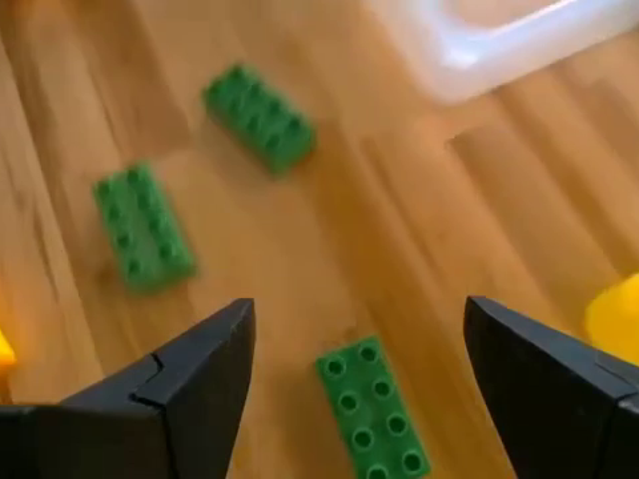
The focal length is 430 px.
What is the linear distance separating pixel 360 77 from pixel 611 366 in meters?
0.239

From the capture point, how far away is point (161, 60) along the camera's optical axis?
277 mm

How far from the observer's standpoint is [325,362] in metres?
0.200

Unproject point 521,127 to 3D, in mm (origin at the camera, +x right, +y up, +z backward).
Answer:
(123, 69, -262)

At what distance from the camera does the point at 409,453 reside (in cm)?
18.5

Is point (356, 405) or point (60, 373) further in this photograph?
point (60, 373)

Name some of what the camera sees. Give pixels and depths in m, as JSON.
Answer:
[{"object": "green block", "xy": [372, 405], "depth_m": 0.194}]

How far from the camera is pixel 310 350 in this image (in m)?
0.221

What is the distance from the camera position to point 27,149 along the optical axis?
0.256 m

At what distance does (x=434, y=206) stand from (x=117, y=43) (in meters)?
0.228

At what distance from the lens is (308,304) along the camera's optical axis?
0.228 meters

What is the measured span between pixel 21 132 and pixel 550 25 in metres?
0.302

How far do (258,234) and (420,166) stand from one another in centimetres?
10.2

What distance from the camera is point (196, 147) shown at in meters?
0.257

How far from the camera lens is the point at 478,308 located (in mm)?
98

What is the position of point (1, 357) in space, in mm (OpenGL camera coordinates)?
(-154, -57, -209)

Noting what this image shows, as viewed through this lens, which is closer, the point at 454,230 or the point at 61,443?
the point at 61,443
